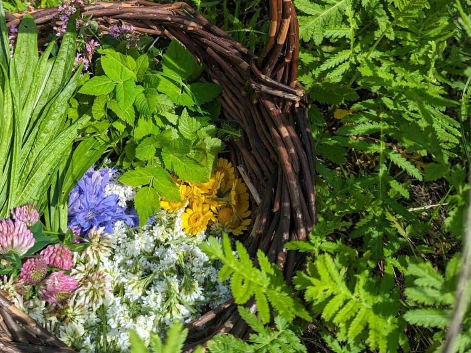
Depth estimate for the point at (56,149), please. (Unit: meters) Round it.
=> I'd estimate 0.50 m.
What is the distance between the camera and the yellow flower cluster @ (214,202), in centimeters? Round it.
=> About 51 cm.
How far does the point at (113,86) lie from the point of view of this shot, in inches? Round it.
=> About 20 in from the camera.
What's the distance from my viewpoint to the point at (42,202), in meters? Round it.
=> It's about 0.50 m away.
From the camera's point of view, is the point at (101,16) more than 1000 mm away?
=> no
